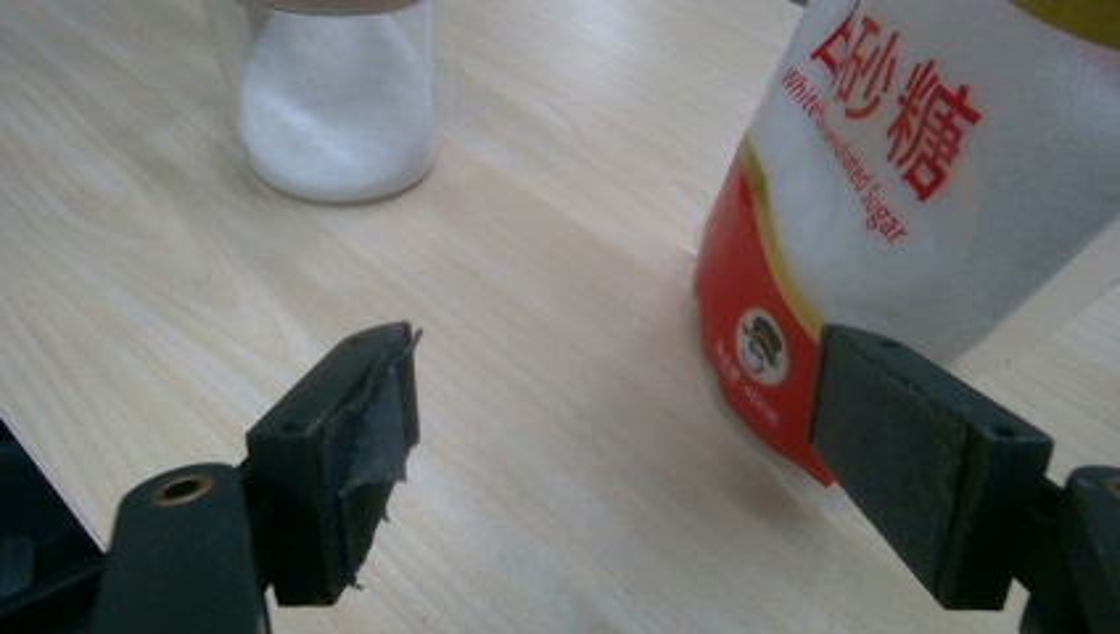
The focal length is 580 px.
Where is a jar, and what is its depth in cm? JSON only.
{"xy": [323, 59], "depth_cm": 18.8}
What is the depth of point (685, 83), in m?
0.36
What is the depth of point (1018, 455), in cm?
6.6
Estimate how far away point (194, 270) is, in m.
0.20
